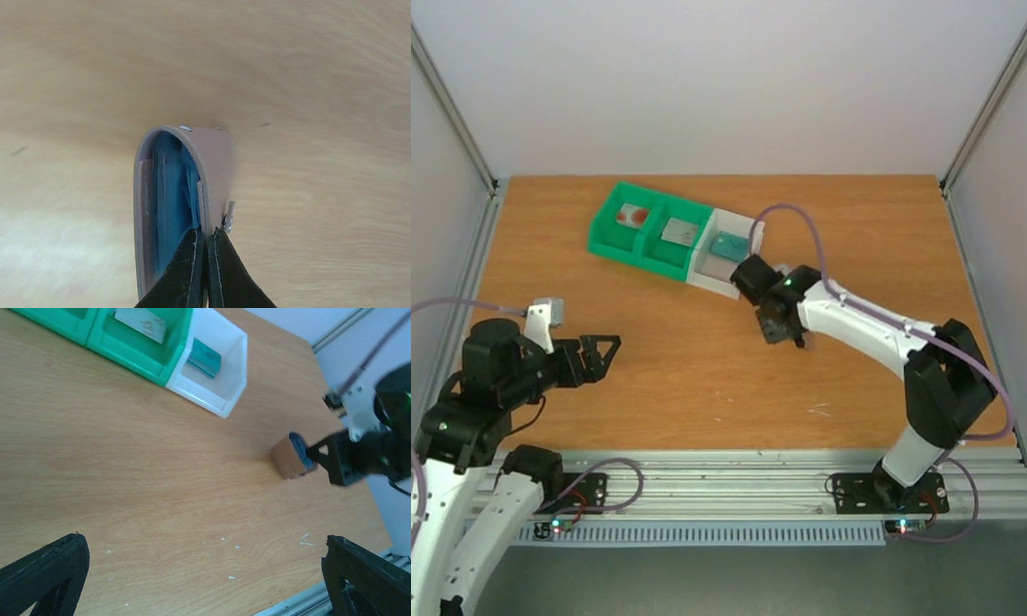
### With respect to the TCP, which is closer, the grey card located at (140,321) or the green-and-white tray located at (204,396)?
the green-and-white tray

